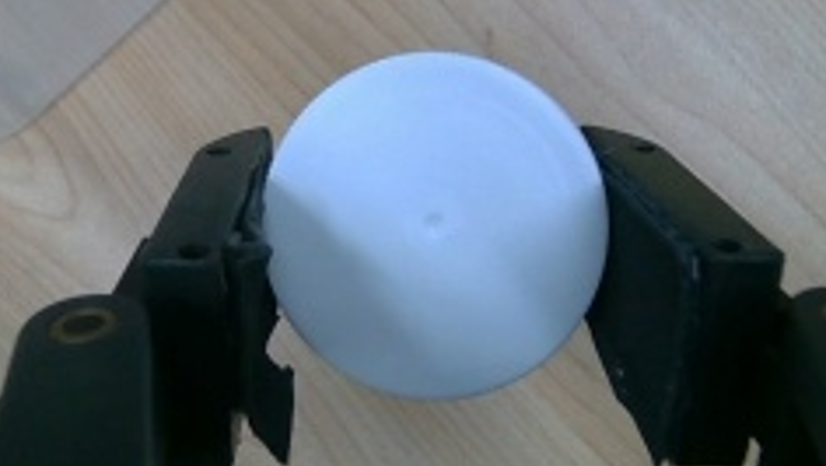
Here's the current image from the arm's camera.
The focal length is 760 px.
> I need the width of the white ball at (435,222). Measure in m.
Maybe 0.039 m.
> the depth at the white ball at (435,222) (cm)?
Estimated at 8.7 cm.
